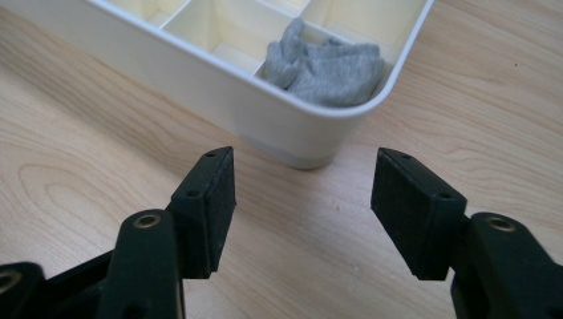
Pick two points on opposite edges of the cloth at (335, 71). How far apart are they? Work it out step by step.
Actual size ~ 6.1 cm
Edge pixels: (269, 47), (376, 86)
Apparent size = sqrt((376 - 269)**2 + (86 - 47)**2) = 114 px
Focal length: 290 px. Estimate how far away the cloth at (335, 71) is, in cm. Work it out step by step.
Distance from the camera = focal length * actual size / apparent size = 290 * 6.1 / 114 = 15.5 cm
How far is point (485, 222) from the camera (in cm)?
6.9
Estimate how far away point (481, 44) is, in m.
0.23
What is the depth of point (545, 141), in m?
0.20
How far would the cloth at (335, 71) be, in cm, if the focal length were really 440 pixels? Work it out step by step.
Distance from the camera = focal length * actual size / apparent size = 440 * 6.1 / 114 = 23.5 cm
